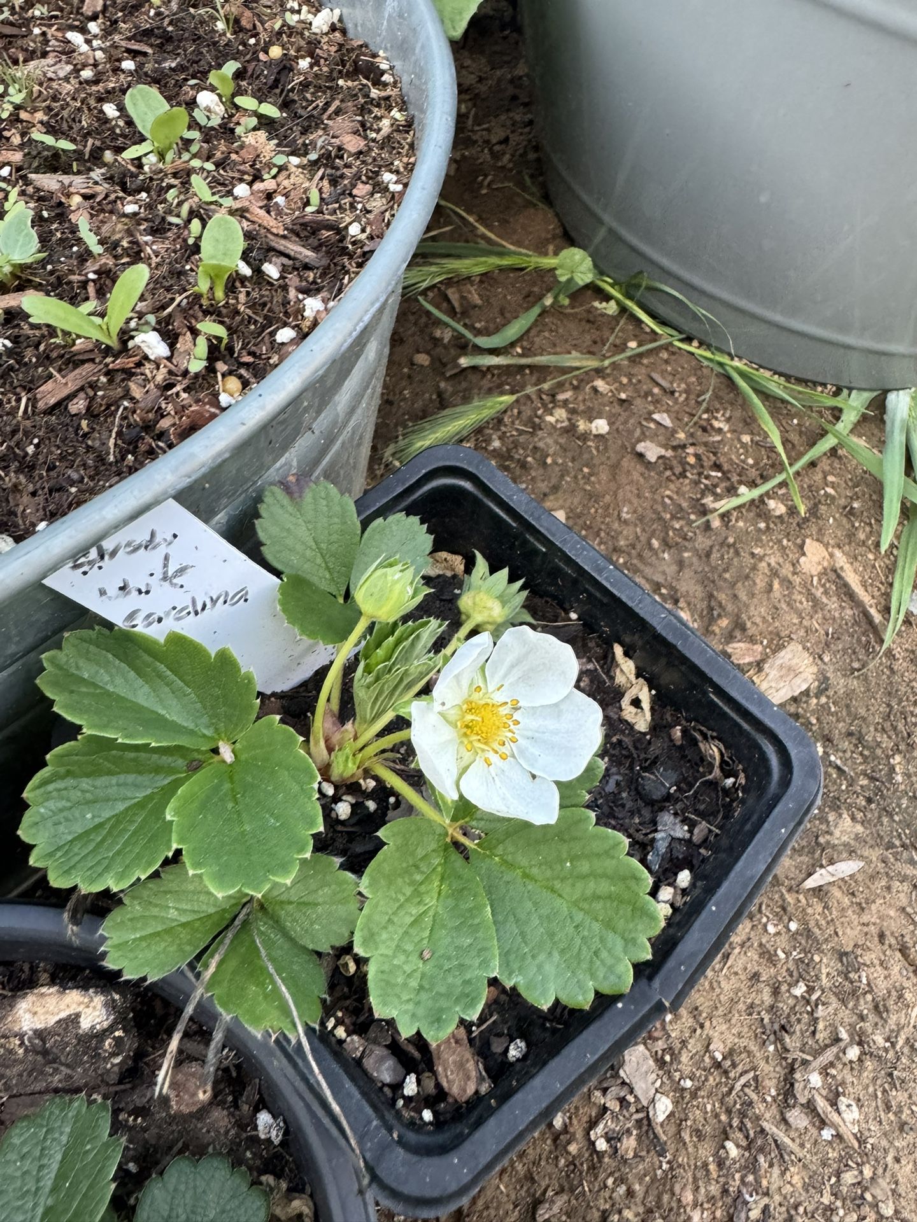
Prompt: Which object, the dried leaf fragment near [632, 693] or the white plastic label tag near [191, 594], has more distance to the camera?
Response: The dried leaf fragment.

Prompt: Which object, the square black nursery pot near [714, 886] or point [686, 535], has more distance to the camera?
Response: Point [686, 535].

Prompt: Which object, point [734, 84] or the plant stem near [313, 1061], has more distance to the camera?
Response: Point [734, 84].

